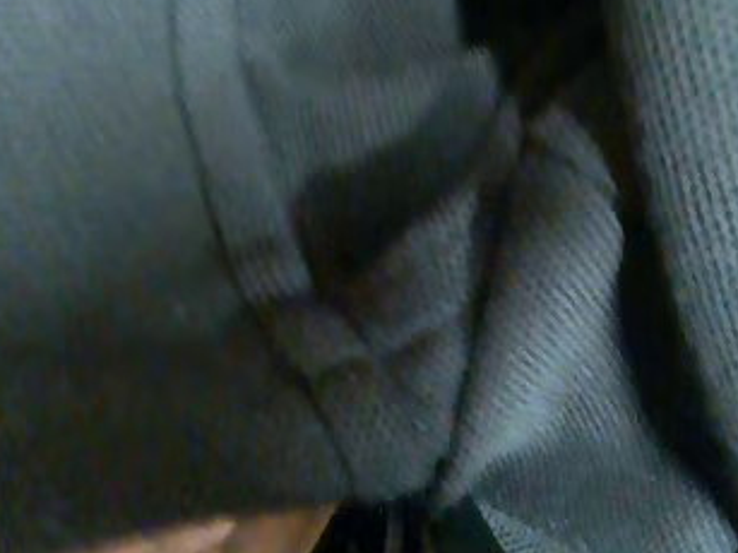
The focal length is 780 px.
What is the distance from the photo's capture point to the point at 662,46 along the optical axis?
0.060 meters

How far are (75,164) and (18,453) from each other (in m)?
0.030

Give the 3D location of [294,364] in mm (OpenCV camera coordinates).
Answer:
(-8, 9, 85)

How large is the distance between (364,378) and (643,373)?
29mm

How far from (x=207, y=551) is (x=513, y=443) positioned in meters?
0.037

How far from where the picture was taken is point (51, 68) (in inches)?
3.15

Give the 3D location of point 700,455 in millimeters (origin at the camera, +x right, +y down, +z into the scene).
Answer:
(33, 18, 77)

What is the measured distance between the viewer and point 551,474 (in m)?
0.086

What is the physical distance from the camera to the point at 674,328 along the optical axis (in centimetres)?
7.2

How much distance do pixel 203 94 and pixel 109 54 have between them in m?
0.010

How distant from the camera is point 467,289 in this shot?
84 mm

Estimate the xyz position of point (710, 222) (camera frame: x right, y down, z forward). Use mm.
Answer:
(28, -4, 63)

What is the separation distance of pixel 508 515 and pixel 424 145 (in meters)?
0.044

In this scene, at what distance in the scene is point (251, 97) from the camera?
8.4 centimetres

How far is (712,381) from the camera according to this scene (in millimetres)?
69

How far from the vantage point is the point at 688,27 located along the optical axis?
0.059m

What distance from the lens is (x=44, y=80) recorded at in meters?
0.080
